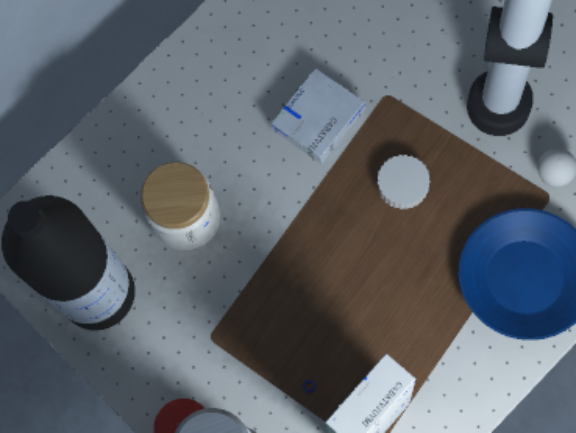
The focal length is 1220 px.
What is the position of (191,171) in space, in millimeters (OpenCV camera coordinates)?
(-105, -49, 1315)

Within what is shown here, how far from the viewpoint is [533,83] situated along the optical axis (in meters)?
1.421

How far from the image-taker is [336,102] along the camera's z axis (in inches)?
55.21

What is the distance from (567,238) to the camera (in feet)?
4.433

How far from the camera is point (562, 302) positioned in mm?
1340

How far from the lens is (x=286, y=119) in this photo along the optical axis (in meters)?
1.400

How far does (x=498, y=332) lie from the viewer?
1321mm

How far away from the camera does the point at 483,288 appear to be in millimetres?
1349

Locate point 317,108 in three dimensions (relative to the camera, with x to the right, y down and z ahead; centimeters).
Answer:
(3.4, -12.3, 140.2)

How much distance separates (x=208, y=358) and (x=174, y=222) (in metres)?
0.165

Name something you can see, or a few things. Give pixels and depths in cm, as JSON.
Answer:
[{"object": "plate", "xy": [528, 274], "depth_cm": 135.5}, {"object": "box", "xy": [370, 408], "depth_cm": 114.7}, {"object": "ball", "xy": [556, 168], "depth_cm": 134.8}, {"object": "bottle", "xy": [67, 261], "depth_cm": 113.9}]

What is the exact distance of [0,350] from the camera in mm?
2279
